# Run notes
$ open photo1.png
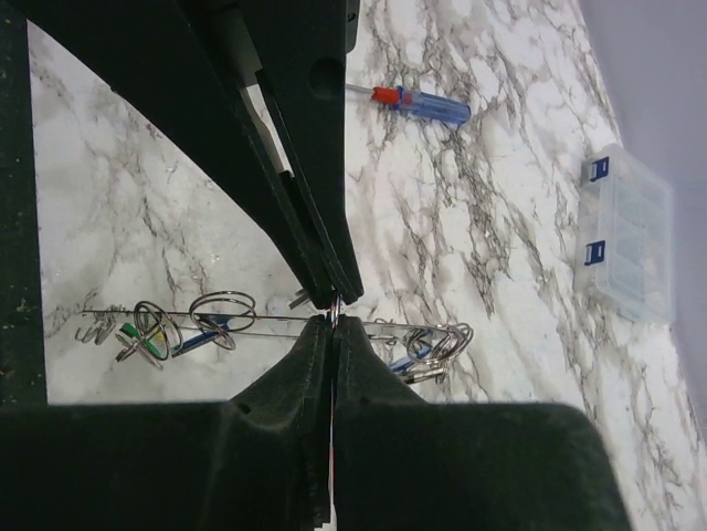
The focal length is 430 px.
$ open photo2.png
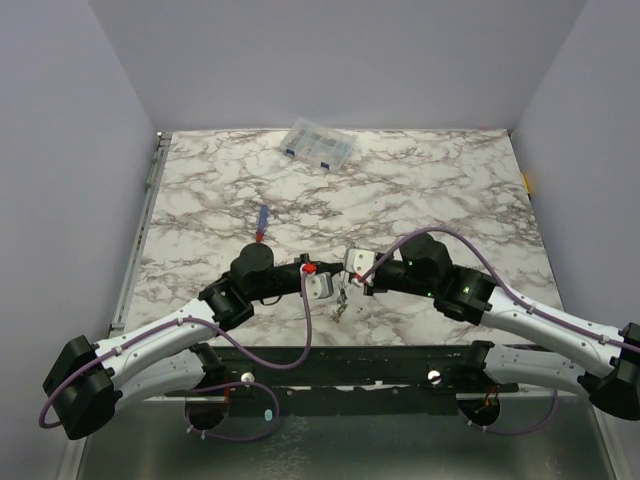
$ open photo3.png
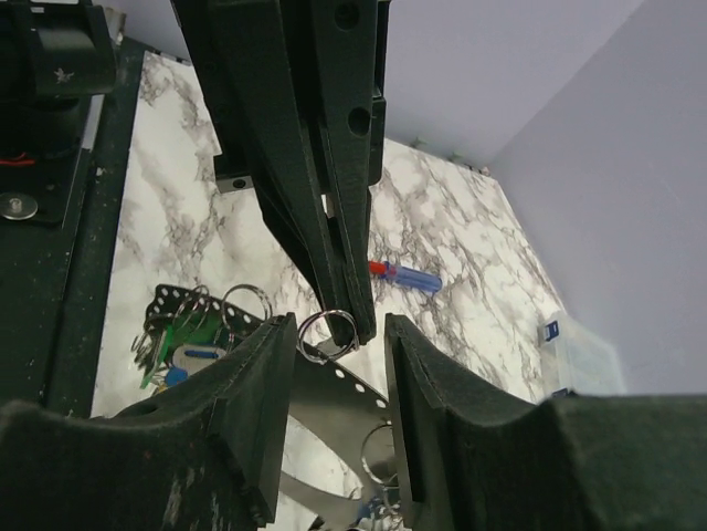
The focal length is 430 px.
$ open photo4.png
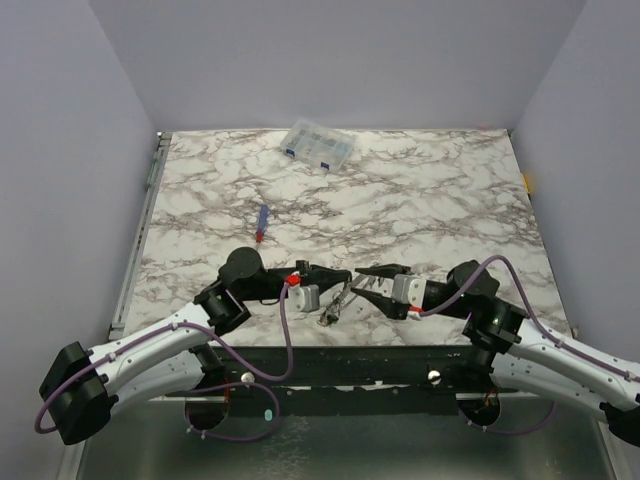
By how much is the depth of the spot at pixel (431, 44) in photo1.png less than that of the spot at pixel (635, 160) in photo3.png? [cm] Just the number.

21.5

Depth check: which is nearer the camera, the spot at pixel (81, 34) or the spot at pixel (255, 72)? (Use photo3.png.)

spot at pixel (255, 72)

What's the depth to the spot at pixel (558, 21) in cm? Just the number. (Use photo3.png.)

73.2

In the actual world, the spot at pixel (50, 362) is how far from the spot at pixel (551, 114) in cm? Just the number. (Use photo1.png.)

60.4

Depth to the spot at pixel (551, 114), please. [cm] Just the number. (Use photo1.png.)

57.1

